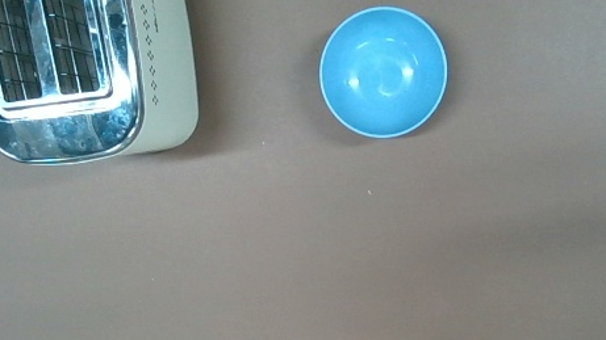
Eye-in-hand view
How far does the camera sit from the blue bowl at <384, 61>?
approximately 570 millimetres
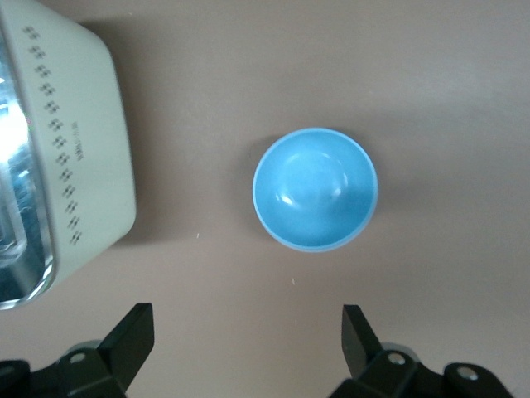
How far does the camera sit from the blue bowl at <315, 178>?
approximately 380 millimetres
